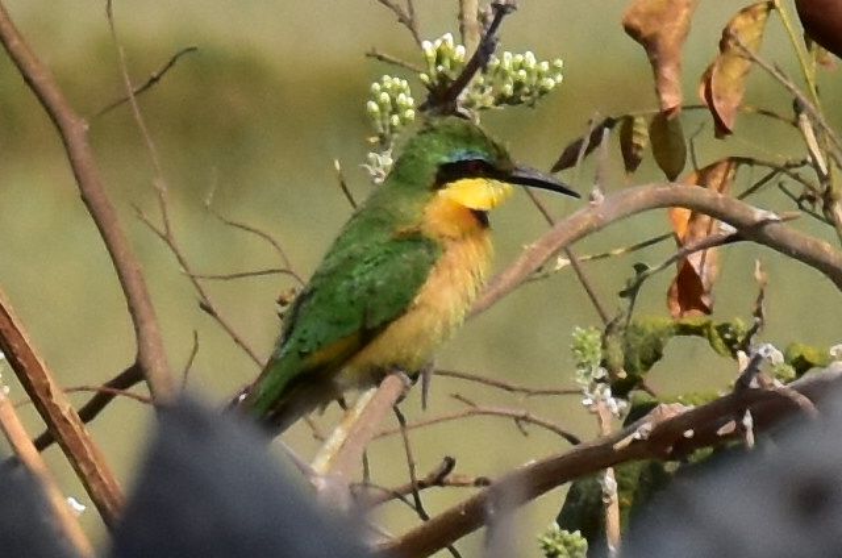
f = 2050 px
<question>How much is the width of the thin branch seen at (494,413), in centimeters?</question>
<answer>about 0.2 centimetres</answer>
<question>Report the longest visible dimension of the leaf with holes seen at (691,233). I need it in centimeters.</question>
<answer>about 3.9 centimetres</answer>
<question>Say which is nearer to the lens: the bird perched on branch seen at (392,274) or the thin branch seen at (494,413).</question>
<answer>the thin branch</answer>
<question>What's the actual width across the bird perched on branch seen at (392,274), in centimeters?</question>
<answer>about 4.2 centimetres</answer>
